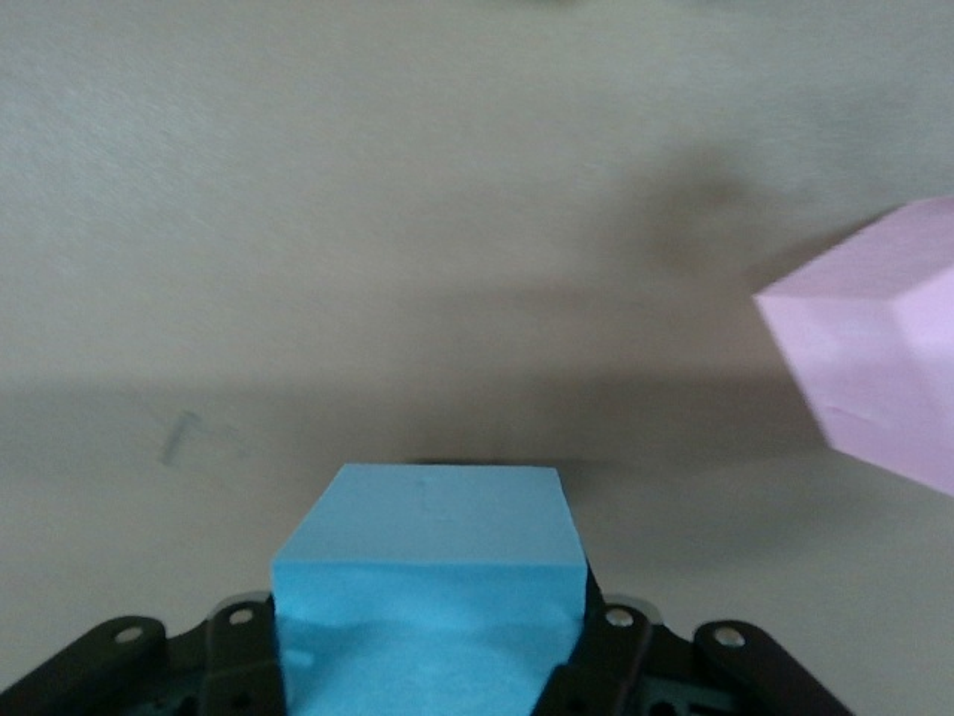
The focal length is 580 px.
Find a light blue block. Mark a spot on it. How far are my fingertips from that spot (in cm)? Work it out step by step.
Where the fingertips would meet: pixel (445, 582), depth ≈ 16.4 cm
Light blue block: pixel (428, 585), depth ≈ 11.1 cm
Forward = object depth − fingertip depth = 11.1 − 16.4 = -5.3 cm
Right of the fingertips ≈ 0.0 cm
Down from the fingertips ≈ -2.0 cm
Distance = √(forward² + right² + down²) = √((-5.3)² + 0.0² + (-2.0)²) = 5.7 cm
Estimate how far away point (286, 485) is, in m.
0.19
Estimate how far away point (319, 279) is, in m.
0.18
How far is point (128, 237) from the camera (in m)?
0.18
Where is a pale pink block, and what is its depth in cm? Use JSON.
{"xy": [859, 321], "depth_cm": 15.0}
